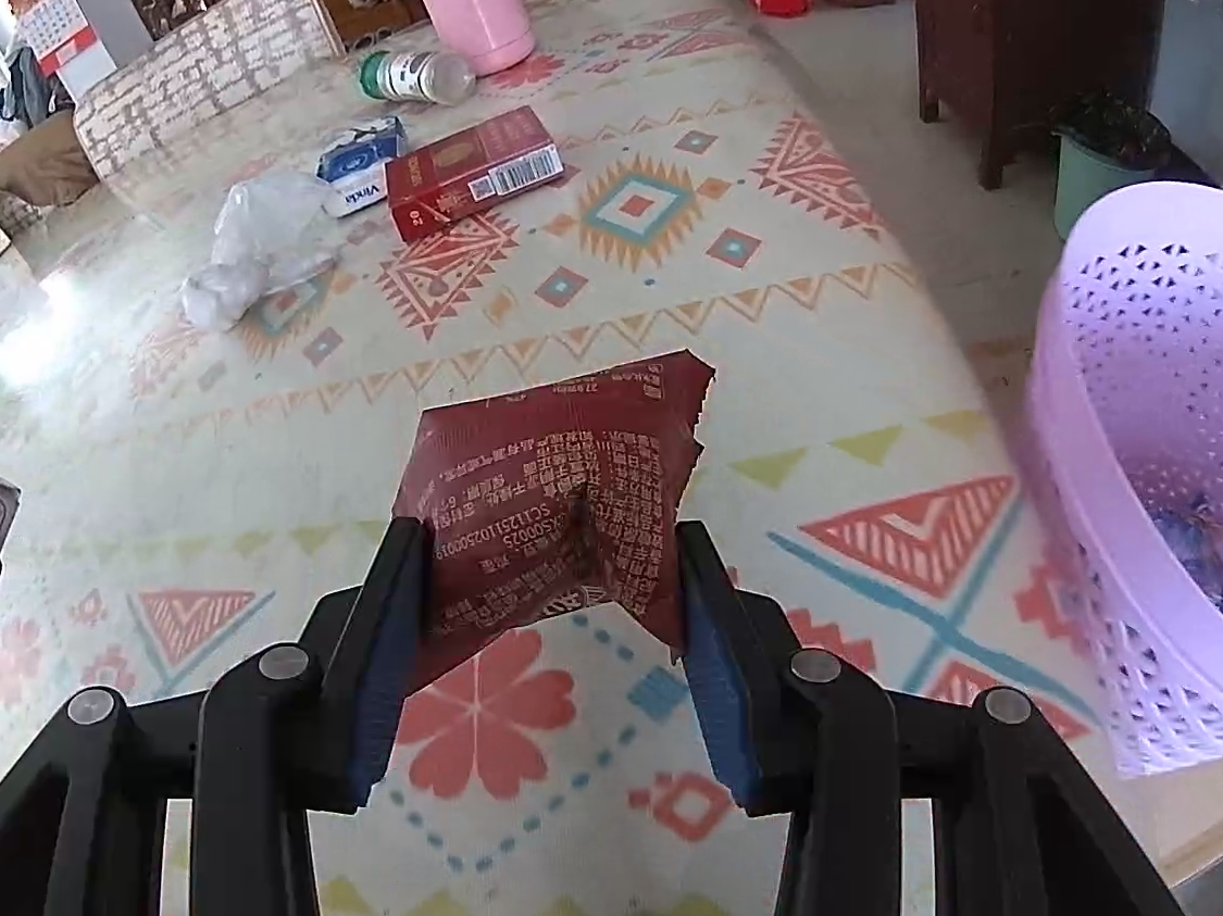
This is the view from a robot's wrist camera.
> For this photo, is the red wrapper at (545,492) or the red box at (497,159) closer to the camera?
red wrapper
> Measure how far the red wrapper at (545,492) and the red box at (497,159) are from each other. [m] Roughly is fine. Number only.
0.24
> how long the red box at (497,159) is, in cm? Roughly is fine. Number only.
9
